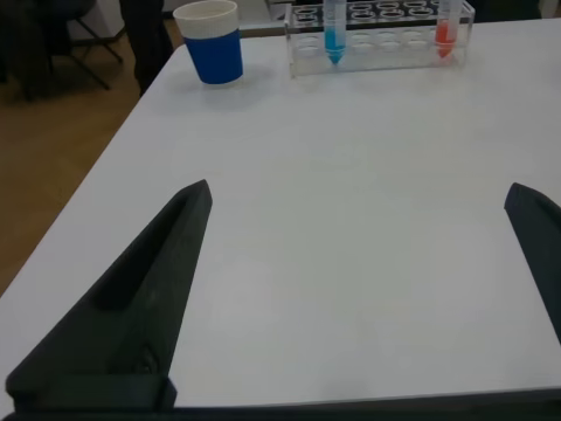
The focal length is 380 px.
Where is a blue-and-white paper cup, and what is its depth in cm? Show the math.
Position in the image: (207, 19)
Opposite edges: (187, 45), (238, 39)
Size in the image = √((238 - 187)² + (45 - 39)²) = 51 px
Actual size ≈ 6.2 cm
Distance from the camera = focal length · actual size / size in the image = 380 · 6.2 / 51 = 46.2 cm
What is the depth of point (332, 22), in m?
0.475
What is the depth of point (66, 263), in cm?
29.4
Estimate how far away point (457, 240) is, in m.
0.291
